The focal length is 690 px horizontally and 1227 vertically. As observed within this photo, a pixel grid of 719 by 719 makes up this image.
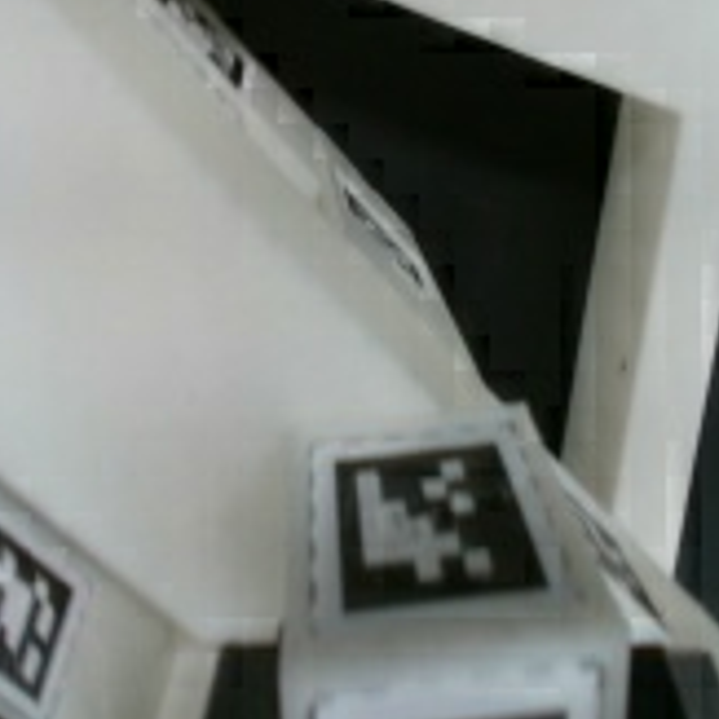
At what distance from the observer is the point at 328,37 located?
0.578 feet

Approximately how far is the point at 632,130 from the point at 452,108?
0.048m

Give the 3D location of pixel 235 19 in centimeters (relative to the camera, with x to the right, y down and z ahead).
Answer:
(-3.0, -4.7, 17.3)

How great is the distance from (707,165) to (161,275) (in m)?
0.133

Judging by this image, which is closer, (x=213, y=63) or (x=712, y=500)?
(x=213, y=63)

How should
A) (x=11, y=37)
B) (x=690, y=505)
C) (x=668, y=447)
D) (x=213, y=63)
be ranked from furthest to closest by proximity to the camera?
(x=690, y=505)
(x=668, y=447)
(x=213, y=63)
(x=11, y=37)

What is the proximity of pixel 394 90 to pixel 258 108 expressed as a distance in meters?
0.042

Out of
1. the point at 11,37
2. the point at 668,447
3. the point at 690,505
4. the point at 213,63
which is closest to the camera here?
the point at 11,37

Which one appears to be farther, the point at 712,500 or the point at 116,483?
the point at 712,500

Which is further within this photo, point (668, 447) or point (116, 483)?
point (668, 447)

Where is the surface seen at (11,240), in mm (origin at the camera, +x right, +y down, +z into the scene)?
(-41, -8, 85)

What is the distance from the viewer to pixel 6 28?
8.1 centimetres

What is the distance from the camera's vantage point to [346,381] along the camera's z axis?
0.092 meters

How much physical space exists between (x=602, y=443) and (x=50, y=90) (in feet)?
0.475

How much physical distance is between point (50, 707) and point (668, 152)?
6.41 inches

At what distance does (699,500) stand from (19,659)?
18.9cm

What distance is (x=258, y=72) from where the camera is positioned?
0.170 meters

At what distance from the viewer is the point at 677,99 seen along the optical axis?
159 millimetres

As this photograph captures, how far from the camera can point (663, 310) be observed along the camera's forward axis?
0.168 m

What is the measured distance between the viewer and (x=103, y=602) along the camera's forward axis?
0.165 meters

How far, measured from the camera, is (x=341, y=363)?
0.091 meters

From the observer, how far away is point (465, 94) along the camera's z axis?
7.19 inches

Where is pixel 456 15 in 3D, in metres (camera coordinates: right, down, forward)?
(0.021, -0.042, 0.150)
